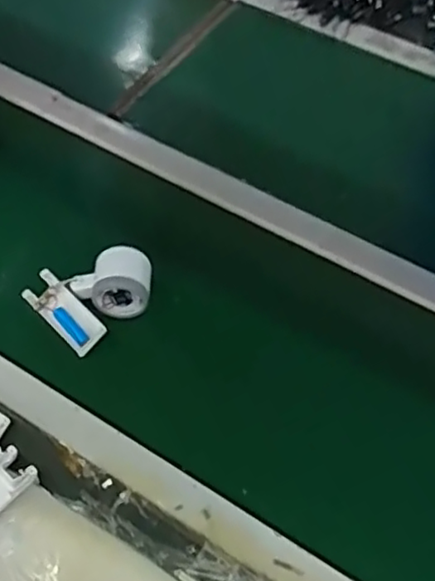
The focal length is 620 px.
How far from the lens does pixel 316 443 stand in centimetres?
86.4

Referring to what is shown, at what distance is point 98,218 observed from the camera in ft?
2.692

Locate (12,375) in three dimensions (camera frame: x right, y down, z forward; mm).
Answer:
(-208, 87, 613)

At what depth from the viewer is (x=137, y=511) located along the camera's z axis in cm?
53.9

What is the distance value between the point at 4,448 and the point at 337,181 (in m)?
0.516

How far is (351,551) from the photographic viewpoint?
782 millimetres

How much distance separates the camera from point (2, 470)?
54.0 centimetres

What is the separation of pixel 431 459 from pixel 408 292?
0.235 meters

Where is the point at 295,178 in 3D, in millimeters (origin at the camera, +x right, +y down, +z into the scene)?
(95, -131, 841)

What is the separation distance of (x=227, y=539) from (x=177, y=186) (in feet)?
1.469

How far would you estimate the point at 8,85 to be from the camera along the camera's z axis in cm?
88.8

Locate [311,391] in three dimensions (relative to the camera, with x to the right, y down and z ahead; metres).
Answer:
(0.132, 0.147, 0.883)

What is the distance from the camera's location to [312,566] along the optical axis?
521mm

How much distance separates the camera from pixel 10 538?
19.75 inches

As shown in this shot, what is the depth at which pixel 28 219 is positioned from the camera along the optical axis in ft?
2.735
